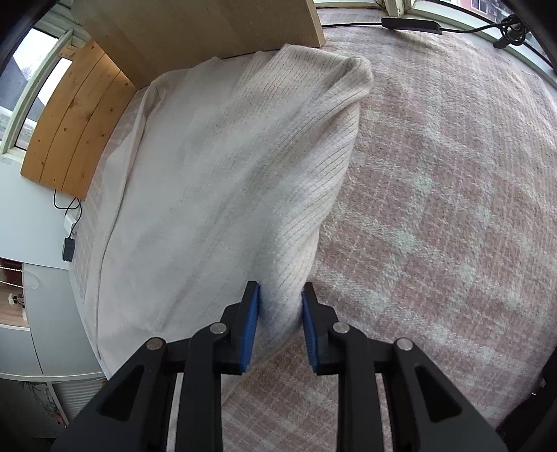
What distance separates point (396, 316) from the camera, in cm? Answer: 13.2
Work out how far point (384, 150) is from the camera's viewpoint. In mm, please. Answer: 155
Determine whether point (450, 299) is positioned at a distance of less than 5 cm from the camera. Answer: No.
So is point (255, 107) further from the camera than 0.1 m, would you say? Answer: Yes.
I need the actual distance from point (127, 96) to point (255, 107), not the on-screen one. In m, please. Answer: 0.439
